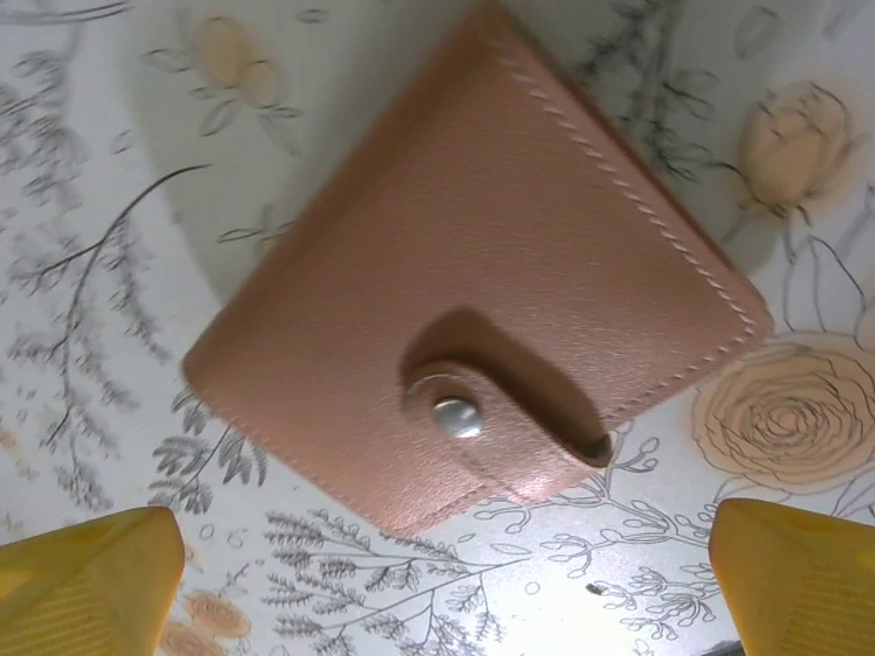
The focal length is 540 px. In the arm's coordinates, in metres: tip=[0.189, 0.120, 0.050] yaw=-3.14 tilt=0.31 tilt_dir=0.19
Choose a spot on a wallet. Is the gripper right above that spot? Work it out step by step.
Wallet: at (494, 290)
Spot straight below the gripper: (475, 458)
Offset right in the image: about 0.002 m
Offset up in the image: about 0.037 m
Image right, in the arm's axes = (cos(yaw), sin(yaw)) = (cos(-3.14), sin(-3.14)) = (-1.000, -0.002)
Image up, in the arm's axes = (-sin(yaw), cos(yaw)) = (0.002, -1.000)
Move = offset right * image right + offset up * image up = 0.002 * (-1.000, -0.002) + 0.037 * (0.002, -1.000) = (-0.002, -0.037) m
Goal = tip + move = (0.189, 0.120) + (-0.002, -0.037) = (0.187, 0.083) m
Distance to move = sqrt((-0.002)^2 + (-0.037)^2) = 0.037 m
Lined up (within 0.02 m)? 0.037 >= 0.02, so no
